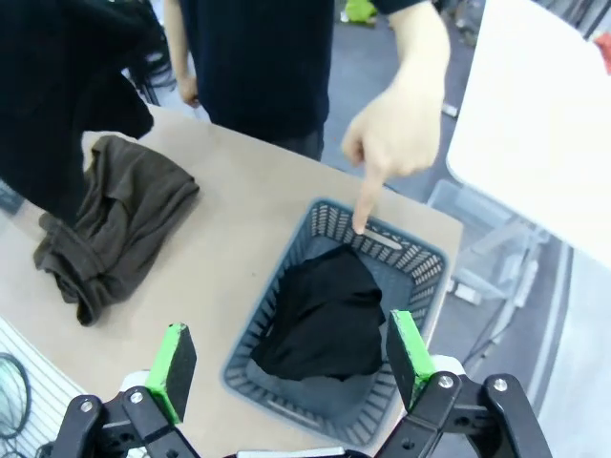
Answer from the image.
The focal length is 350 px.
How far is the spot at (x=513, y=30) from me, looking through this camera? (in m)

0.919 meters

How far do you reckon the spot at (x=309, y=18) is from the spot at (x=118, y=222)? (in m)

0.492 meters

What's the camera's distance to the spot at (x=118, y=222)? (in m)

0.555 meters

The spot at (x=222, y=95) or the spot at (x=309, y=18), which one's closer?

the spot at (x=309, y=18)

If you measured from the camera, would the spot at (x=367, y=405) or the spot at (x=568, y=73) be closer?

the spot at (x=367, y=405)

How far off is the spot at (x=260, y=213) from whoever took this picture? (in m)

0.633 meters

